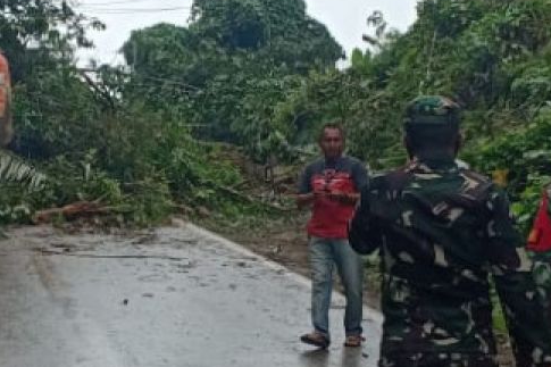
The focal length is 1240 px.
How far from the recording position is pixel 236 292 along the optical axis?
39.3ft

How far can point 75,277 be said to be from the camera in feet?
41.3

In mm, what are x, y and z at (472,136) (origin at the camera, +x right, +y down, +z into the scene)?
(2748, -649, 17715)

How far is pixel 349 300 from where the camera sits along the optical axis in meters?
9.35

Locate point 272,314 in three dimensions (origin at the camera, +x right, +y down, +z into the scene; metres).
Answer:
(-0.03, 1.14, 10.83)

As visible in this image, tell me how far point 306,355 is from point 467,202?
4717 millimetres

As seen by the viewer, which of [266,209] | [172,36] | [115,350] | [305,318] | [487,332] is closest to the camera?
[487,332]

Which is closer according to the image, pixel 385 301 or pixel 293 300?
pixel 385 301

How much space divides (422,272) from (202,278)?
8500mm

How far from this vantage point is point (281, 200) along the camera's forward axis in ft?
69.3

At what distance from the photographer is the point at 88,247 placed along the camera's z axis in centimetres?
1526

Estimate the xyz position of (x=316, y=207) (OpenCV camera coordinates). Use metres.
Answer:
(0.30, 0.18, 9.38)

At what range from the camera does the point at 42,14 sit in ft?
70.9

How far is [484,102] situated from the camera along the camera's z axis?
20.0m

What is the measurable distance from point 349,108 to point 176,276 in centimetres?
911

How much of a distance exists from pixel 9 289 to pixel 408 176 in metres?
7.75

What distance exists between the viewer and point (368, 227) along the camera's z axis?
4681mm

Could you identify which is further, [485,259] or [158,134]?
[158,134]

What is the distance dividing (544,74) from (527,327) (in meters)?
12.9

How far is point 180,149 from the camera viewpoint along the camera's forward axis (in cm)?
2114

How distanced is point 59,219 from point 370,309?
294 inches

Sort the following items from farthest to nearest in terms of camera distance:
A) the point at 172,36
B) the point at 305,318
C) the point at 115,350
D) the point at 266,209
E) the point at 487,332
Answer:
the point at 172,36
the point at 266,209
the point at 305,318
the point at 115,350
the point at 487,332

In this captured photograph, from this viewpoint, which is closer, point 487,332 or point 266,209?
point 487,332
